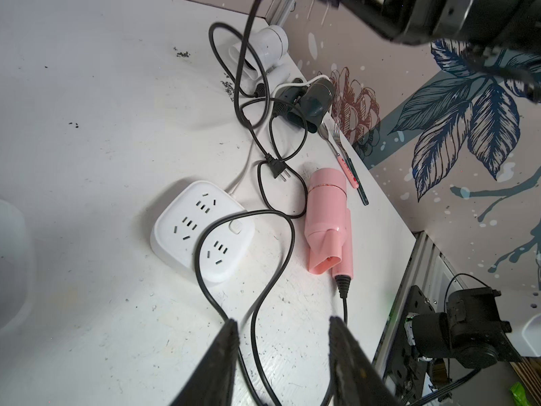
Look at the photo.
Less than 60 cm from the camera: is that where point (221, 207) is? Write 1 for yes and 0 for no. 1
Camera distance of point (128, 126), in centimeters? 29
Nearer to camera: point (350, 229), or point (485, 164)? point (350, 229)
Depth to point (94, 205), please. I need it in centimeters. 24
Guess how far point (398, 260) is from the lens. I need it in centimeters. 49
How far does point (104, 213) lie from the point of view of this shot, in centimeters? 24
